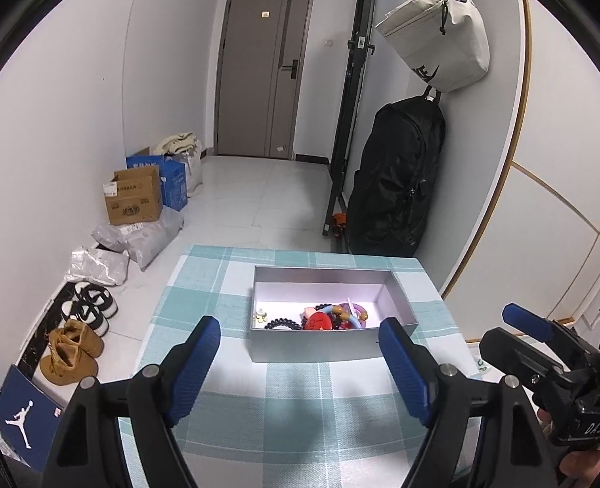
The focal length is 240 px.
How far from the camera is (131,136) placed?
1.037 m

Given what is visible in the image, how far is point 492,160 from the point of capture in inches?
12.97

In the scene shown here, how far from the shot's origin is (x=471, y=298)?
1.661 feet

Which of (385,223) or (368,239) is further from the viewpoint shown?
(368,239)

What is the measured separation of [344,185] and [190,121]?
4.790 feet

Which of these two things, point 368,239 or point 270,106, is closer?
point 368,239

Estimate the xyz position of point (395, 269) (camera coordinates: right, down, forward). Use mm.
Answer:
(174, 44, 421)

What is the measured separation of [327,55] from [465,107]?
83.28 inches

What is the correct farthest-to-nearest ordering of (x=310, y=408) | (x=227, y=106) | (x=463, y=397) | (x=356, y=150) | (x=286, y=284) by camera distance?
(x=227, y=106)
(x=356, y=150)
(x=286, y=284)
(x=310, y=408)
(x=463, y=397)

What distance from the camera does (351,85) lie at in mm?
841

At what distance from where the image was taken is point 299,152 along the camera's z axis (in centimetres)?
245.4

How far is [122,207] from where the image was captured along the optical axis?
0.891m

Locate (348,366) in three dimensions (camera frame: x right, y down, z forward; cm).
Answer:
(5.6, 14.0, 25.2)

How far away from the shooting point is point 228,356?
24.5cm

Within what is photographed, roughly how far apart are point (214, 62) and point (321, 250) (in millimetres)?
2164

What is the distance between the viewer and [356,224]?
2.114ft

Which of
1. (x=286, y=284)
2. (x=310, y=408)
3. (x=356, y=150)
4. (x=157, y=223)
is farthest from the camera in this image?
(x=356, y=150)

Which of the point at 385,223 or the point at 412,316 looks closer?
the point at 412,316

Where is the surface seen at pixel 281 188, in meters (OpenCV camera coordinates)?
(-0.134, -0.419, 1.799)

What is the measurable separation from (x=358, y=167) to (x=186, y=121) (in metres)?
1.491

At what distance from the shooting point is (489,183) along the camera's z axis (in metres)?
0.342

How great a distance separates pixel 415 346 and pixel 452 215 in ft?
1.616

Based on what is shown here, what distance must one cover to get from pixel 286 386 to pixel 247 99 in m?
2.534
